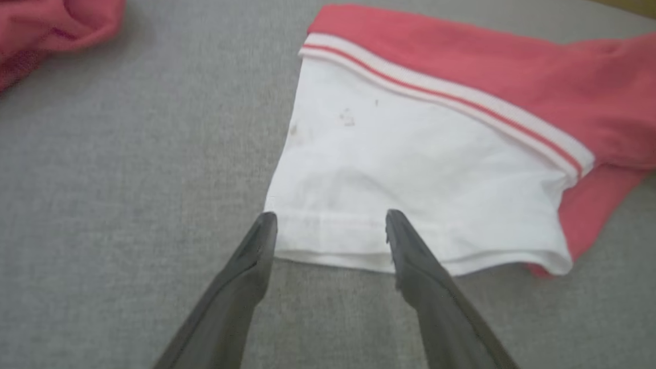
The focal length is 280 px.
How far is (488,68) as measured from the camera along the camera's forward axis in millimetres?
156

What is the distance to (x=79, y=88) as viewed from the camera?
0.465 ft

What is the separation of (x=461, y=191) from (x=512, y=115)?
45 millimetres

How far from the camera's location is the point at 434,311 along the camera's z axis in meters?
0.068

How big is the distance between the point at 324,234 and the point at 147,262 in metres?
0.069

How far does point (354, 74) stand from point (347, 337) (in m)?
0.133

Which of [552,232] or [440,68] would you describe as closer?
[552,232]

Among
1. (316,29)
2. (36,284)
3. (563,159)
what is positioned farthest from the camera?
(316,29)

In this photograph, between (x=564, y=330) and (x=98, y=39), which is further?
(x=98, y=39)

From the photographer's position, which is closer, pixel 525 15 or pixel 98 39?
pixel 98 39

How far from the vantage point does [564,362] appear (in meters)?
0.110

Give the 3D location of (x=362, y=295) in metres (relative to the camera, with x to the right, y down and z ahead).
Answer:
(0.014, 0.045, 0.110)

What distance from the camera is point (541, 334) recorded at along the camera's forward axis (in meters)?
0.113

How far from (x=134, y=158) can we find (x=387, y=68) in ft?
0.450

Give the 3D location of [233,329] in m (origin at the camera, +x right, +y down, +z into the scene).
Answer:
(-0.023, 0.035, 0.066)

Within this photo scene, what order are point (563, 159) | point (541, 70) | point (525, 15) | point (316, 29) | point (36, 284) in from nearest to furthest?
point (36, 284) < point (563, 159) < point (541, 70) < point (316, 29) < point (525, 15)

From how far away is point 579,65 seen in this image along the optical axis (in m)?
0.132

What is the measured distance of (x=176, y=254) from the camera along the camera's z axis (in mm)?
107

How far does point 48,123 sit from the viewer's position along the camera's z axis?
12.9 centimetres

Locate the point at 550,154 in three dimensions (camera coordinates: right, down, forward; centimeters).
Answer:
(9.9, -1.4, 12.1)

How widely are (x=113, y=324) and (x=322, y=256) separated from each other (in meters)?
0.079

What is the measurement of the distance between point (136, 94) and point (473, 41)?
19.6 cm

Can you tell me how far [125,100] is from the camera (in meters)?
0.141
